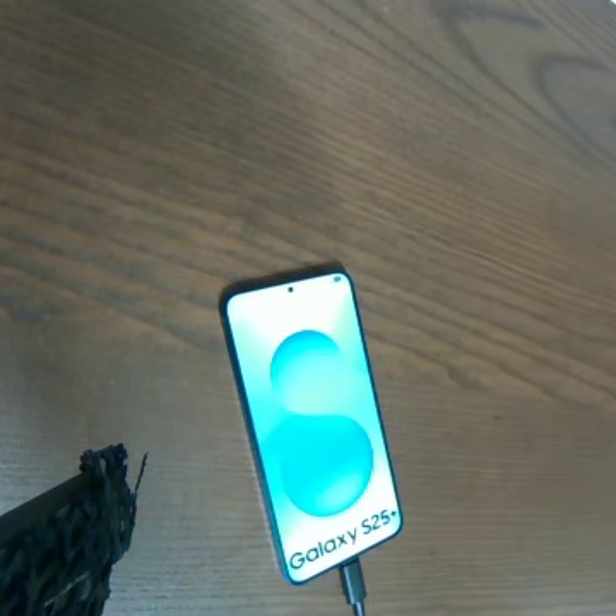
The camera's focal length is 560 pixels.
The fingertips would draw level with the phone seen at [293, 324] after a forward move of 18.9 cm.
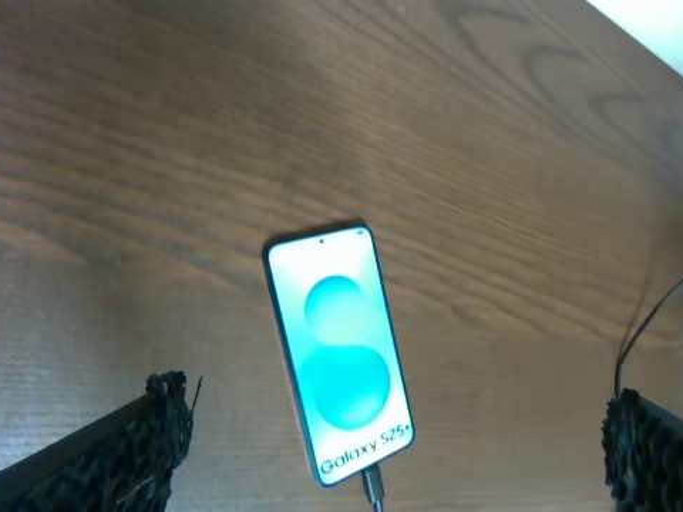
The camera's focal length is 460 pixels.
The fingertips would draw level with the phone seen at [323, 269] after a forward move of 18.9 cm.
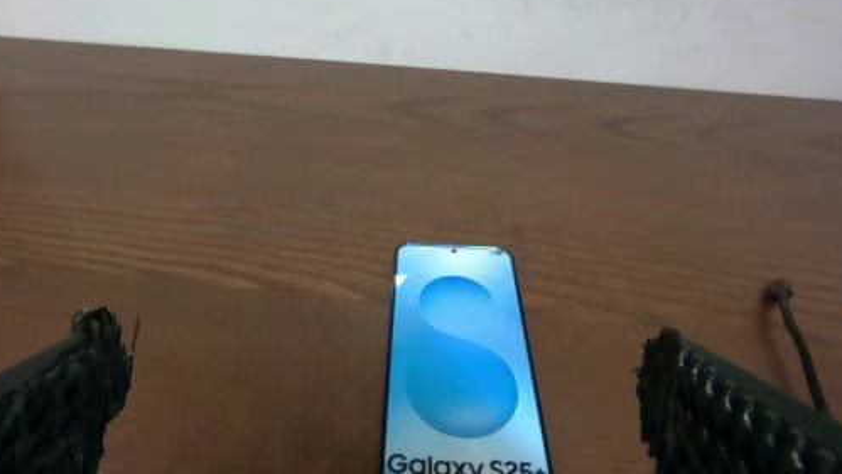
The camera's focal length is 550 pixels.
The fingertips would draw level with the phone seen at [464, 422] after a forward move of 10.4 cm.
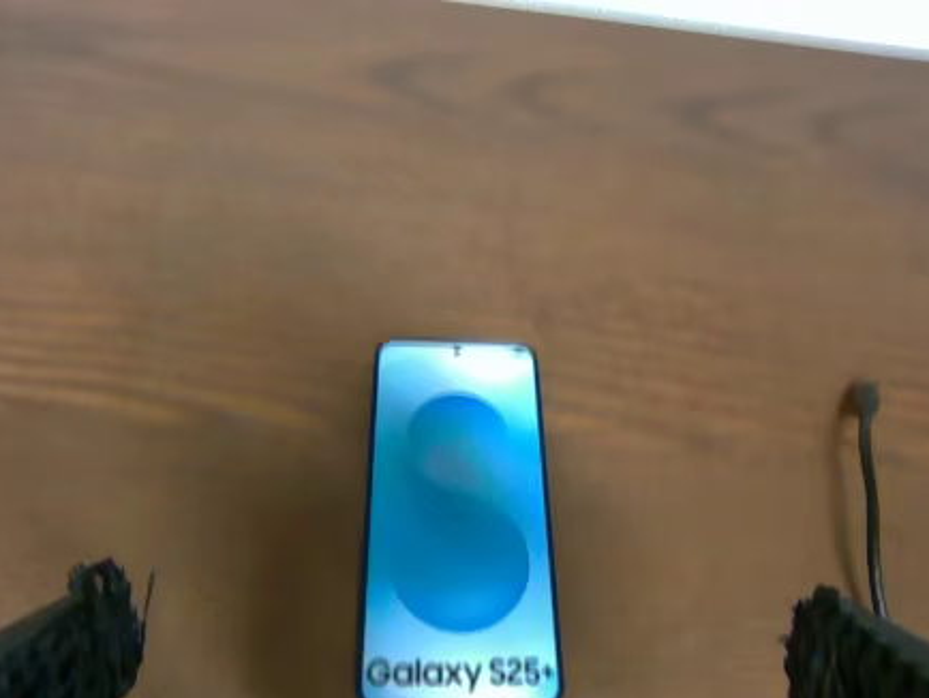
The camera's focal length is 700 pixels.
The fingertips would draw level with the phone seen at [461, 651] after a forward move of 11.4 cm.
